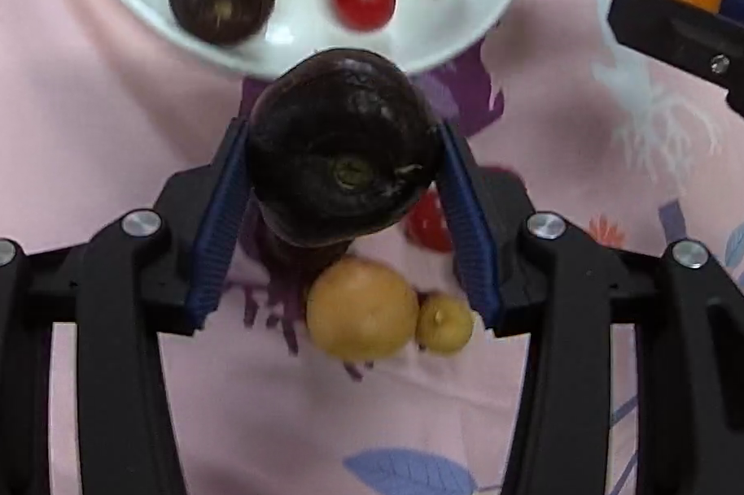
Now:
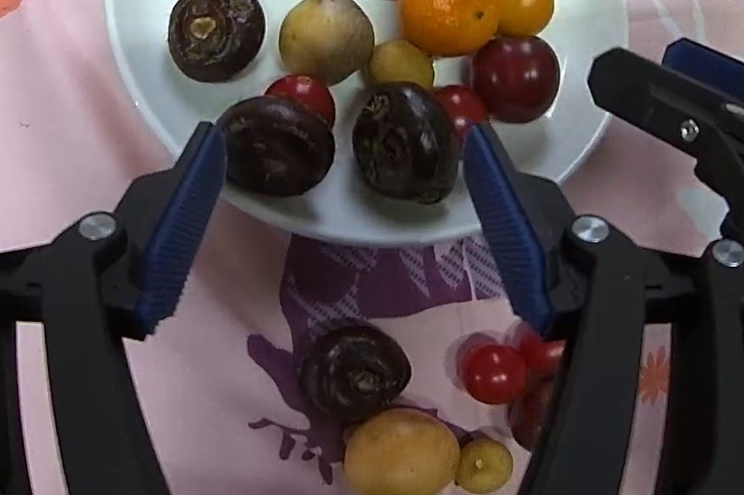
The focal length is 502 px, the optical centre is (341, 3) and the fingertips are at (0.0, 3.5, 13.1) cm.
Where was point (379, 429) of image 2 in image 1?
[337, 276]
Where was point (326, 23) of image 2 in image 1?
out of view
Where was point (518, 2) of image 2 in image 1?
out of view
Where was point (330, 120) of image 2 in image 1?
out of view
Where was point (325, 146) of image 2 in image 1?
out of view
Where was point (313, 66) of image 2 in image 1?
out of view
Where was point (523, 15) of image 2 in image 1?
out of view
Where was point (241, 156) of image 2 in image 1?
[196, 10]
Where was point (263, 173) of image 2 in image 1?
[214, 20]
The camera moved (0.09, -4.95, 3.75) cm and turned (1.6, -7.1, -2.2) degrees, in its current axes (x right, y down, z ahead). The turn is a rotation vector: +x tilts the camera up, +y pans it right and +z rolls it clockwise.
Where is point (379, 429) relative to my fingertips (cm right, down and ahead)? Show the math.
In image 1: (337, 276)
Lens distortion: too large to triangulate
Depth ≈ 13.8 cm
Right of the camera ≈ 1.5 cm
Down from the camera ≈ 16.2 cm
Offset = (right, down, depth) − fingertips = (1.5, 16.2, 13.8) − (0.0, 3.5, 13.1) = (1.5, 12.7, 0.7) cm
Between the fingers? no
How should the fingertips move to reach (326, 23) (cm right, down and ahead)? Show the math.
In image 1: out of view, so can't triangulate
Depth ≈ 20.6 cm
Right of the camera = (x − centre x) × depth ÷ focal length = (326 − 341) × 20.6 ÷ 502 = -0.6 cm
Down from the camera = (y − centre y) × depth ÷ focal length = (23 − 3) × 20.6 ÷ 502 = 0.8 cm
Offset = (right, down, depth) − fingertips = (-0.6, 0.8, 20.6) − (0.0, 3.5, 13.1) = (-0.6, -2.7, 7.5) cm
Between the fingers? no
